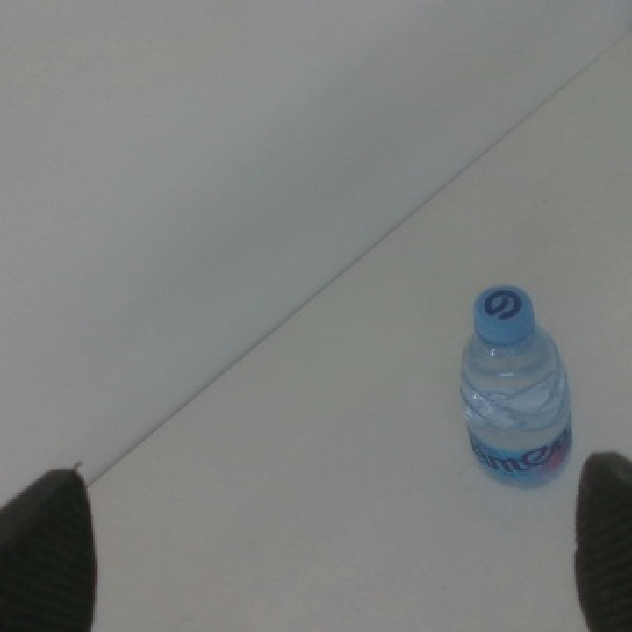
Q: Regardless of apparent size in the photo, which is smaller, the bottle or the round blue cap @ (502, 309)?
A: the round blue cap
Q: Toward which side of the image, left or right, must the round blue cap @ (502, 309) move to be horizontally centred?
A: left
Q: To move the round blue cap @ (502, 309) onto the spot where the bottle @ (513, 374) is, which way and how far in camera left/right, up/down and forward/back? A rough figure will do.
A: right: 1 centimetre, down: 4 centimetres, forward: 1 centimetre
